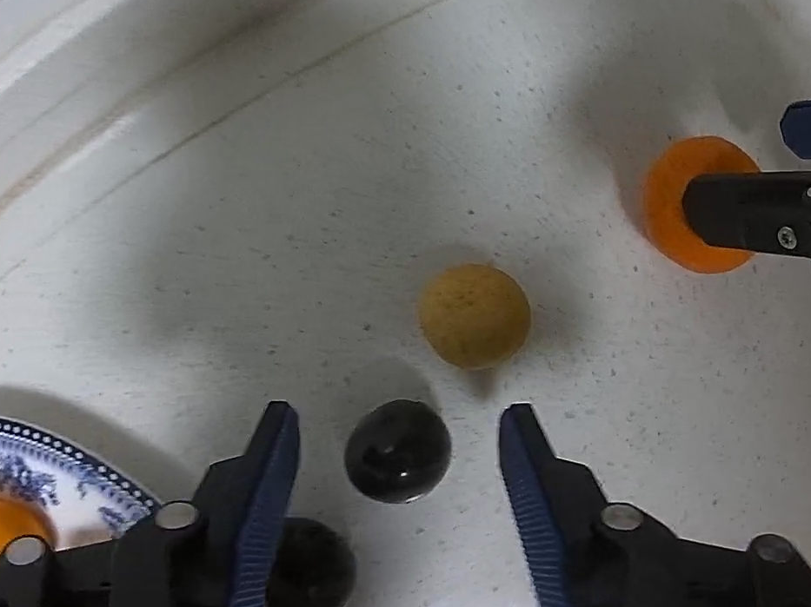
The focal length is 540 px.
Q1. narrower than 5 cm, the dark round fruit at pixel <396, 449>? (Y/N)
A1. Y.

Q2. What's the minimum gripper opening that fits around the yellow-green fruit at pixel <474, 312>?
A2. 2.7 cm.

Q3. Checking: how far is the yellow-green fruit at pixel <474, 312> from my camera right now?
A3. 13.0 cm.

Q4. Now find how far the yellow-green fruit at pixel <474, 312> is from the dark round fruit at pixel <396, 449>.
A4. 3.8 cm.

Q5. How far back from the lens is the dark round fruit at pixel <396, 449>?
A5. 12.2 cm.

